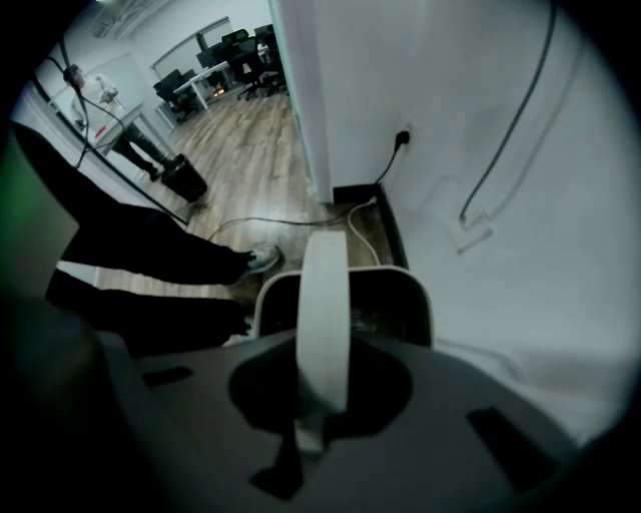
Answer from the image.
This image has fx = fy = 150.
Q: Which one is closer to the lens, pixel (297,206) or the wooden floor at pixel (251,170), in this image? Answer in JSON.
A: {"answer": "pixel (297,206)"}
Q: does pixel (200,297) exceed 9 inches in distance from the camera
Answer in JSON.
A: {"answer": true}
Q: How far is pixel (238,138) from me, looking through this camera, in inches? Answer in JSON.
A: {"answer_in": 42.0}
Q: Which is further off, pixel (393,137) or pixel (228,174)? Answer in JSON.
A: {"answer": "pixel (228,174)"}
